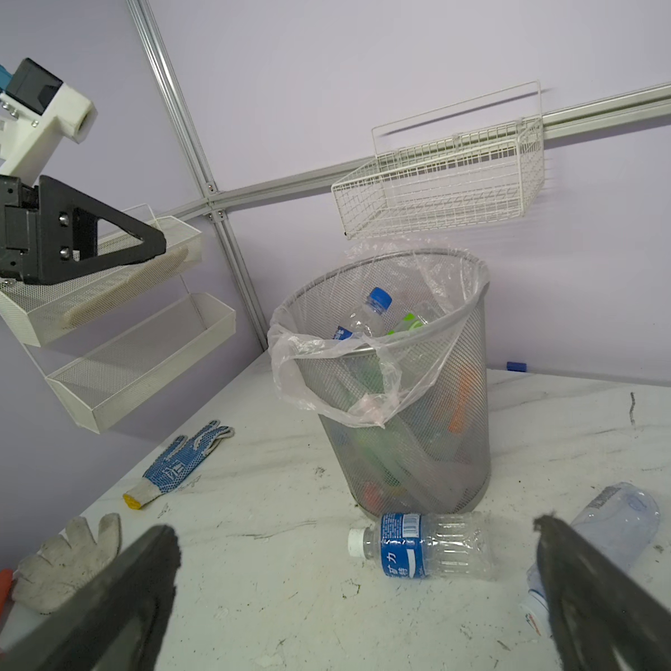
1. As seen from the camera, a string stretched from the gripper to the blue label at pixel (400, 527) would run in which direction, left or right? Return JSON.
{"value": "right"}
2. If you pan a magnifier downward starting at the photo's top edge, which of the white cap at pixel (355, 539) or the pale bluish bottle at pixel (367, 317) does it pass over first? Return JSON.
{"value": "the pale bluish bottle"}
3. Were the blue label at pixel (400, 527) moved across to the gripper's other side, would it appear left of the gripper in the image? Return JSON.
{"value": "yes"}
